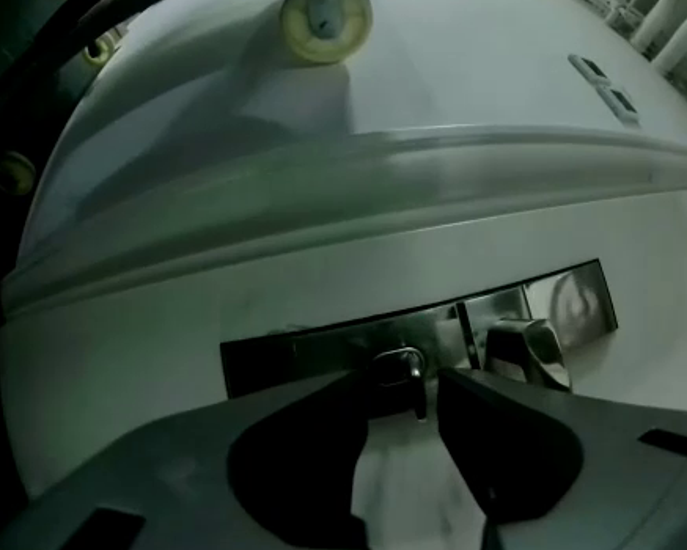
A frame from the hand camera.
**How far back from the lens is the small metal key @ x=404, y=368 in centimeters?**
The small metal key @ x=404, y=368 lies at roughly 14.3 centimeters from the camera.

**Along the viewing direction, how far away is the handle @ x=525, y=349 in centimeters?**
The distance between the lens and the handle @ x=525, y=349 is 10.5 centimeters.

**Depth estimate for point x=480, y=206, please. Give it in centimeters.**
Point x=480, y=206 is at a depth of 17.6 centimeters.

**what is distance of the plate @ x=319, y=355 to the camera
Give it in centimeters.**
Looking through the camera, the plate @ x=319, y=355 is about 15.6 centimeters away.

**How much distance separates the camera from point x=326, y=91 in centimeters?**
In this image, the depth of point x=326, y=91 is roughly 26.5 centimeters.

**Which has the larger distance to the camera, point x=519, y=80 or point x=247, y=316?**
Comparing point x=247, y=316 and point x=519, y=80, the more distant object is point x=519, y=80.

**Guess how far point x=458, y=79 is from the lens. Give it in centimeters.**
Looking through the camera, point x=458, y=79 is about 24.4 centimeters away.

